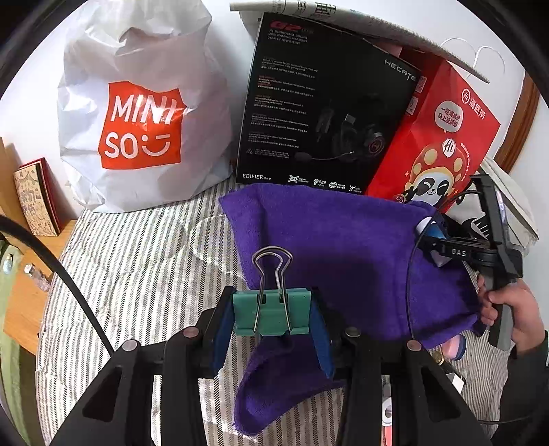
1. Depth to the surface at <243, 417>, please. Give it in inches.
4.2in
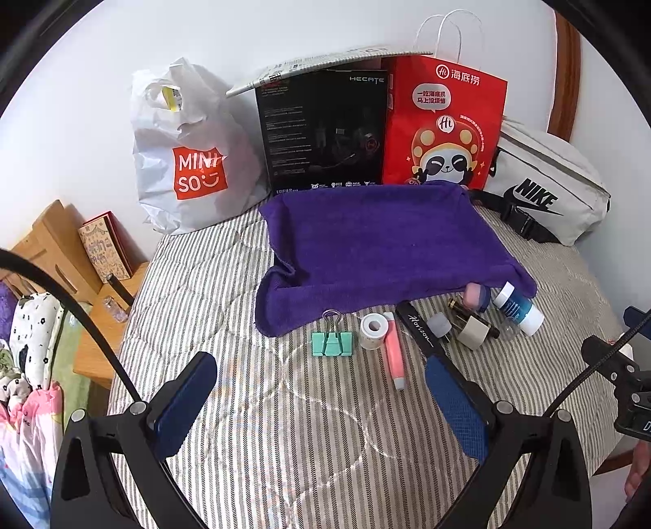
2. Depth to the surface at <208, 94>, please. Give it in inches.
9.6in
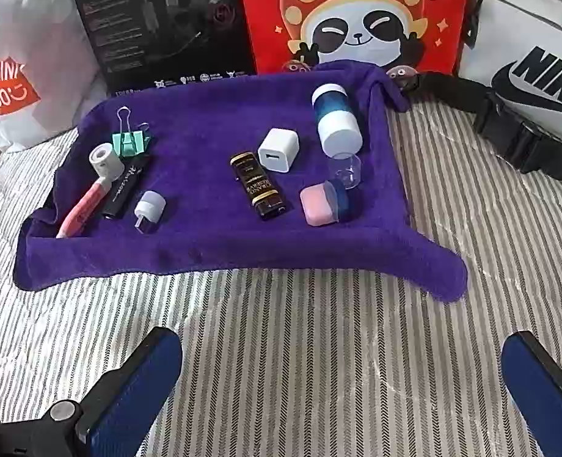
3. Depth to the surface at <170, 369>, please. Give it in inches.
4.2in
